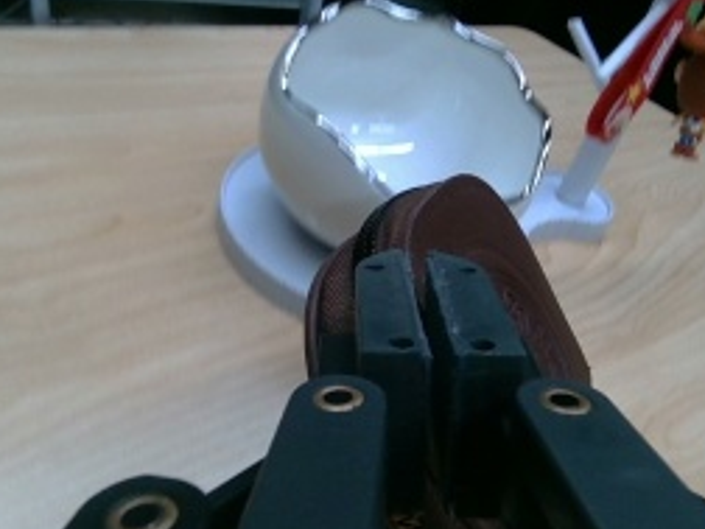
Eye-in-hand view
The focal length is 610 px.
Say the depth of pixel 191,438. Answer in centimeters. Roughly 22.2 centimeters.
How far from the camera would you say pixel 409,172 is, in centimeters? Roughly 33.7 centimeters.
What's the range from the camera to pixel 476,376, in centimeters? Roughly 7.7 centimeters.
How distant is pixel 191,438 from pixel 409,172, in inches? Roughly 7.3 inches.
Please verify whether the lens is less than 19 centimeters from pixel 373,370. Yes.
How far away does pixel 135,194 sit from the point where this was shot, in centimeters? Roughly 32.4 centimeters.
